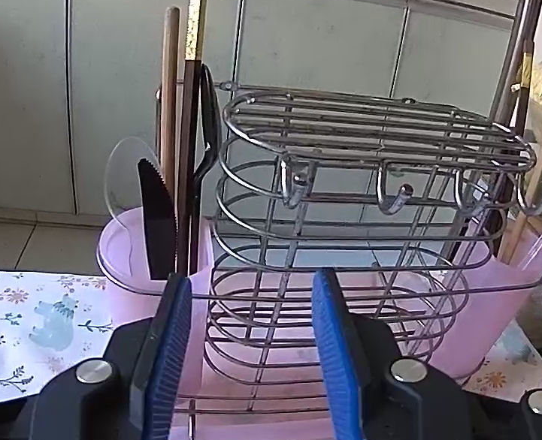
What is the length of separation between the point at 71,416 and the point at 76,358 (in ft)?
1.004

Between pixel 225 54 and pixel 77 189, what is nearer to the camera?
pixel 225 54

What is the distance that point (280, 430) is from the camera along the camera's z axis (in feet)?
0.964

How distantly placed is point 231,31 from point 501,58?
70.8cm

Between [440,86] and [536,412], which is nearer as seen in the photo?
[536,412]

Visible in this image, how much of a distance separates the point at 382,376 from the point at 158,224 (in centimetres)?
17.5

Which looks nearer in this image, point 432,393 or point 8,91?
point 432,393

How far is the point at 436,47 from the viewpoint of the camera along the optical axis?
1.032m

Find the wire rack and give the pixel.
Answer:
(370,159)

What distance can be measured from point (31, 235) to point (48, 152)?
0.830 ft

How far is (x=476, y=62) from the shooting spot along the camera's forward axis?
3.496 ft

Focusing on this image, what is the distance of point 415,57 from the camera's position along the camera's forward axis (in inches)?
41.05

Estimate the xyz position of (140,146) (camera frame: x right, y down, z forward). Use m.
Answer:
(-0.317, -0.174, 1.083)

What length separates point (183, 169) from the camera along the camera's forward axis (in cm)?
23.4

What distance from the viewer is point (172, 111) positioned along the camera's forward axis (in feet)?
0.746

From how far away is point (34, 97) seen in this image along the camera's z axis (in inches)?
38.15

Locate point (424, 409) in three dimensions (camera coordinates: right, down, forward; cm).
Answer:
(2.7, 3.3, 7.3)

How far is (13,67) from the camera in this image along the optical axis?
91.8 centimetres
